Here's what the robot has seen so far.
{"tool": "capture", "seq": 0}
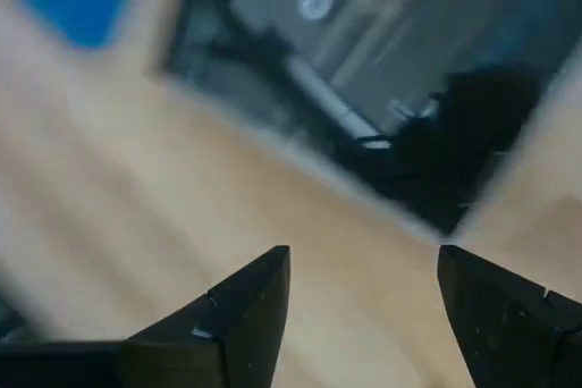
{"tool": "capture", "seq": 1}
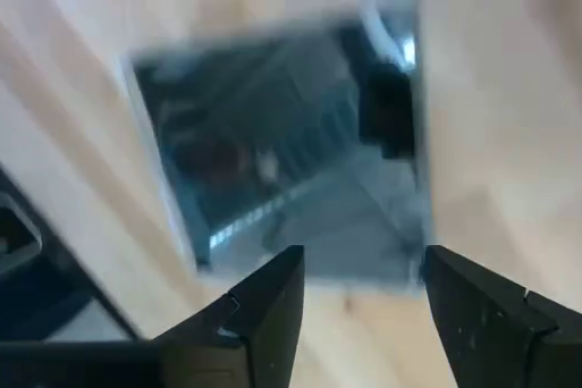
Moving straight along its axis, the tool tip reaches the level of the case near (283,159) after 3.4 in.
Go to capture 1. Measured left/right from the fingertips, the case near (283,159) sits 1.5 in to the left.
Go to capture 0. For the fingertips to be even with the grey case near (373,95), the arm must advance 2.0 in.
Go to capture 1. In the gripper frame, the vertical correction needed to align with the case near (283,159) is 0.5 in up.
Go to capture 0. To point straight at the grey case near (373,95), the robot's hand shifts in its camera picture up.
